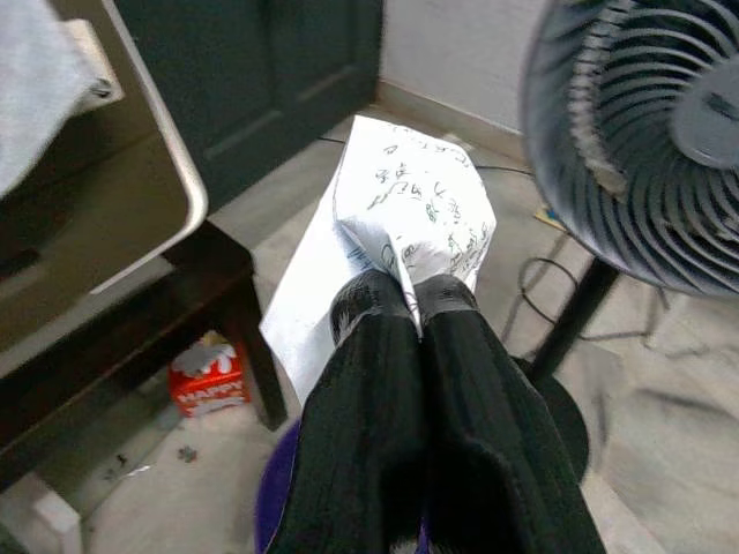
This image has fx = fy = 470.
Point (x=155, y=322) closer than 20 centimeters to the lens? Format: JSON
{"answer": false}
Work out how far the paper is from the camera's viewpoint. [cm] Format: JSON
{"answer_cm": 9.3}
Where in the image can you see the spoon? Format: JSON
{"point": null}
